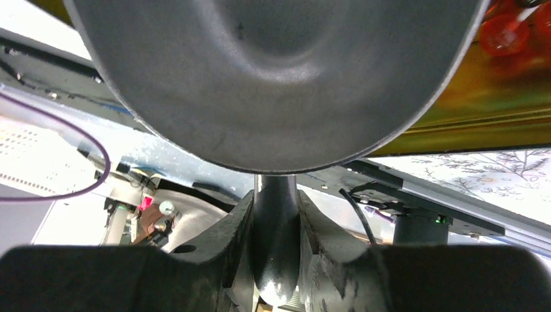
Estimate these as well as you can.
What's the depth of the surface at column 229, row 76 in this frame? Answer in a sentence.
Measured from the camera, the surface at column 229, row 76 is 0.099 m away.
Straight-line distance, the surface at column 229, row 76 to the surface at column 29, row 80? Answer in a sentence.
Between the surface at column 229, row 76 and the surface at column 29, row 80, the distance is 0.348 m.
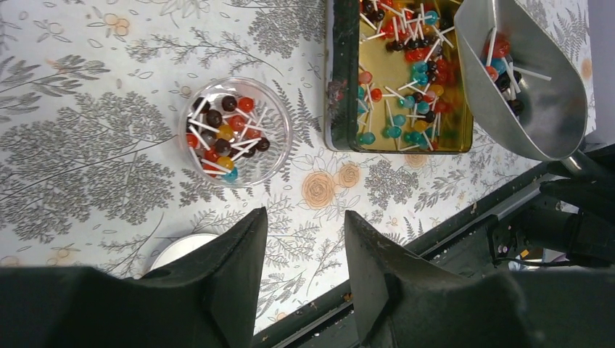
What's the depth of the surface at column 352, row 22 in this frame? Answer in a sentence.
Measured from the camera, the surface at column 352, row 22 is 0.288 m away.
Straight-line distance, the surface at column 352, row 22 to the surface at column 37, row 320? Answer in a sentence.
Between the surface at column 352, row 22 and the surface at column 37, row 320, the distance is 0.309 m.
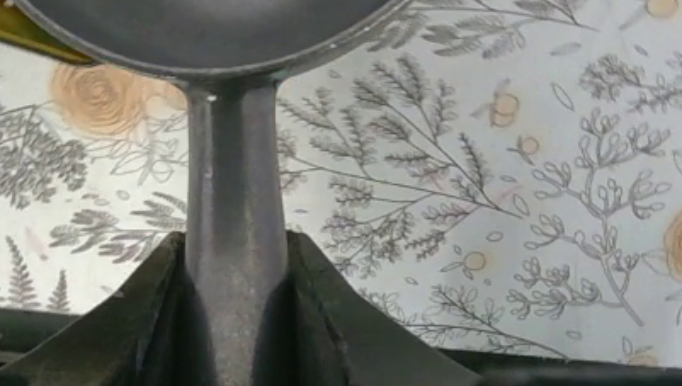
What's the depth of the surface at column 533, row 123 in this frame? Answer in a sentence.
Measured from the camera, the surface at column 533, row 123 is 0.305 m away.
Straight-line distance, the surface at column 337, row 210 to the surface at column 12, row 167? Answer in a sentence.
Between the surface at column 337, row 210 and the surface at column 12, row 167, the distance is 0.140 m.
